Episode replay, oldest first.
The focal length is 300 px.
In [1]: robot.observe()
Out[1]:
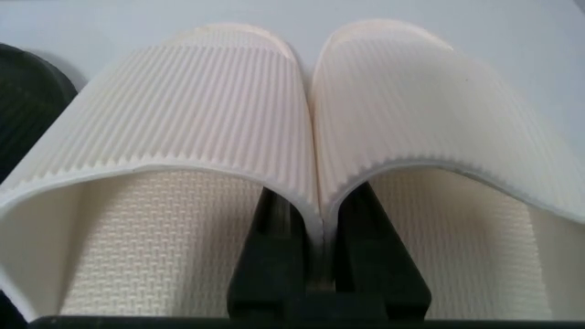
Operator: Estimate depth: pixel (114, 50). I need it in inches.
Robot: 8.5 inches
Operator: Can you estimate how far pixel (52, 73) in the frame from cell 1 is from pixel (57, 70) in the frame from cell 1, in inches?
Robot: 0.5 inches
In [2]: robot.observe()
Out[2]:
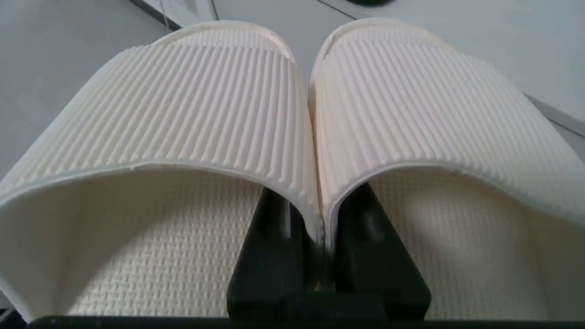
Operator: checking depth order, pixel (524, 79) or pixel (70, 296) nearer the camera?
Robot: pixel (70, 296)
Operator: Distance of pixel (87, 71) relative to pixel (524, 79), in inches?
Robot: 60.2 inches
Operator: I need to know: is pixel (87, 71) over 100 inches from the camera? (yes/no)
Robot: no
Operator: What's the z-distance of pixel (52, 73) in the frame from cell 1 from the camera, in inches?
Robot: 7.5 inches
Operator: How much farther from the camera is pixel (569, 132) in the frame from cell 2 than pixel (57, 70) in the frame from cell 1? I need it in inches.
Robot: 2.7 inches
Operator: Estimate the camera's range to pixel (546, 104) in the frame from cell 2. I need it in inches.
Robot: 11.1 inches
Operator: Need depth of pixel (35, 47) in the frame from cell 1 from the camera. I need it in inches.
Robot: 8.0 inches
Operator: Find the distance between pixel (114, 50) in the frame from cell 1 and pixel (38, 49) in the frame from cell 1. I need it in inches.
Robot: 1.9 inches
